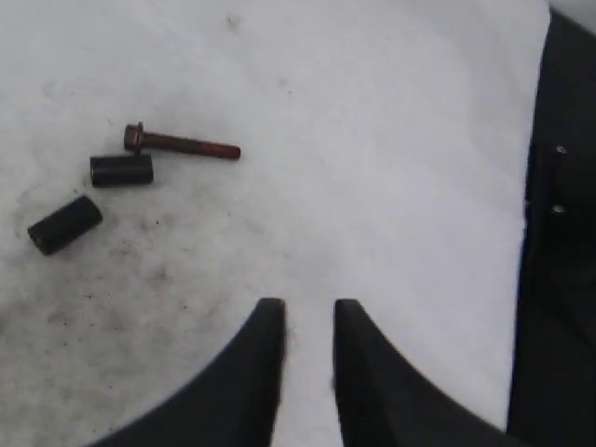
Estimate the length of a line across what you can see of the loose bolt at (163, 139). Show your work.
Actual size ~ 6.2 cm
Edge pixels: (124, 137), (226, 143)
Apparent size = sqrt((226 - 124)**2 + (143 - 137)**2) = 102 px
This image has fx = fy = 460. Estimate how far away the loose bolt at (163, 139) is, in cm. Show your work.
Depth = focal length * actual size / apparent size = 460 * 6.2 / 102 = 28.0 cm
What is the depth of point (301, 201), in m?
0.314
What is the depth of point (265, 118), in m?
0.332
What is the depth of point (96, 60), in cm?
30.3
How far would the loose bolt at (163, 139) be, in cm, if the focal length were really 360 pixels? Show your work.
Depth = focal length * actual size / apparent size = 360 * 6.2 / 102 = 21.9 cm
